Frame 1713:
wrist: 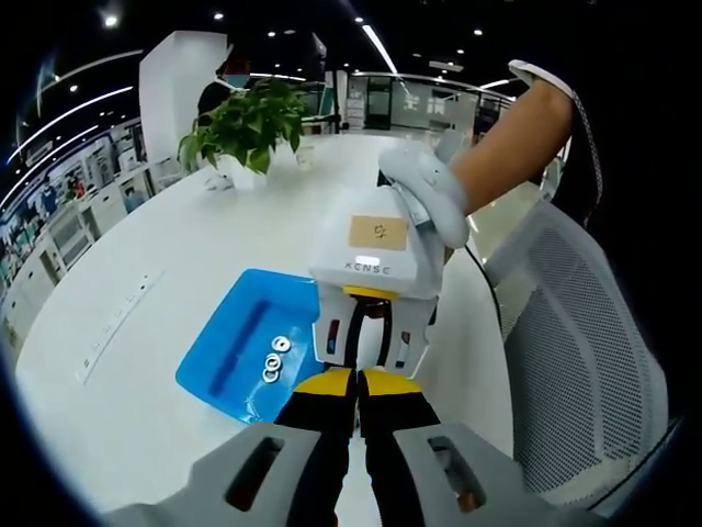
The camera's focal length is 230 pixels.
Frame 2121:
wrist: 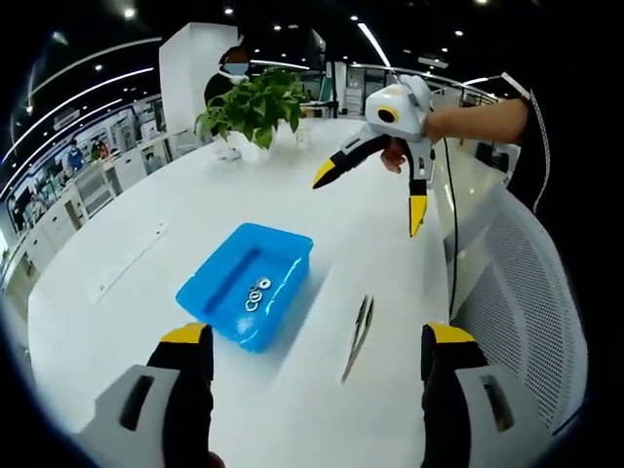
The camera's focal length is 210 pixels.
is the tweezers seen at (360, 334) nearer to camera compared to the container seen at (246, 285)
yes

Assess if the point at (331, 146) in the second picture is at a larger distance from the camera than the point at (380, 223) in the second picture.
yes

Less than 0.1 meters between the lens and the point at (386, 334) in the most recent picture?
no

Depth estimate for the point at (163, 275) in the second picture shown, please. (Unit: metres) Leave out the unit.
0.288

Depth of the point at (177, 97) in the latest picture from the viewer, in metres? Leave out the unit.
2.120

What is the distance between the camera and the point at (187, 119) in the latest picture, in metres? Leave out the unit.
2.307

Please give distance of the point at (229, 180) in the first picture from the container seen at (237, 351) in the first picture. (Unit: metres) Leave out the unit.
0.626

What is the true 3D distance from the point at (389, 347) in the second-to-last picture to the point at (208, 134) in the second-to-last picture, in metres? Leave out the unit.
0.649

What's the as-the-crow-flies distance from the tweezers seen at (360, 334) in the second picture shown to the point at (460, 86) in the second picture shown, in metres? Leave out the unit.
7.030

